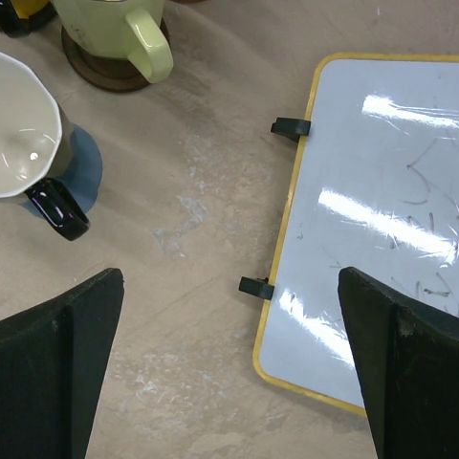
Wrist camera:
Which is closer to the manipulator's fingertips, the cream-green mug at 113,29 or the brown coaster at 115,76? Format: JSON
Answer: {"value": "cream-green mug"}
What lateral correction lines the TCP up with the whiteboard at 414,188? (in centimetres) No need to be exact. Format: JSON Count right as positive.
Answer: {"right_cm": 15}
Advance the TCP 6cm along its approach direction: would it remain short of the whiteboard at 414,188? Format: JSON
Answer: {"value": true}
